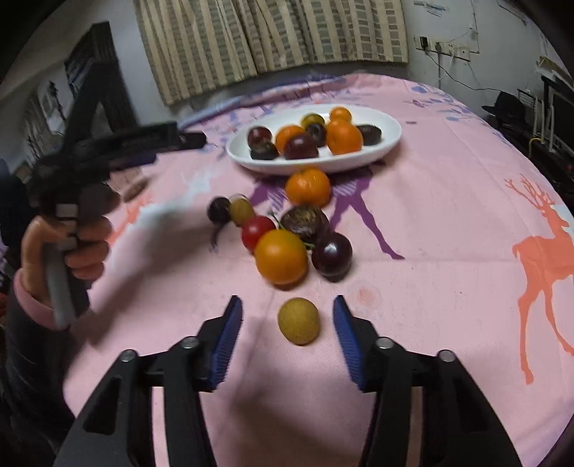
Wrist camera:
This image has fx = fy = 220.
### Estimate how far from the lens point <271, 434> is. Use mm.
88 mm, roughly.

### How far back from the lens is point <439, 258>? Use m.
0.141 m or so.

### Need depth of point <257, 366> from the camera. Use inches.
The camera is 4.8 in from point <257, 366>.

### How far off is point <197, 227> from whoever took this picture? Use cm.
Its depth is about 23.2 cm.

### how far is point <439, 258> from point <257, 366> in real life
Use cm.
Just about 15.1 cm.

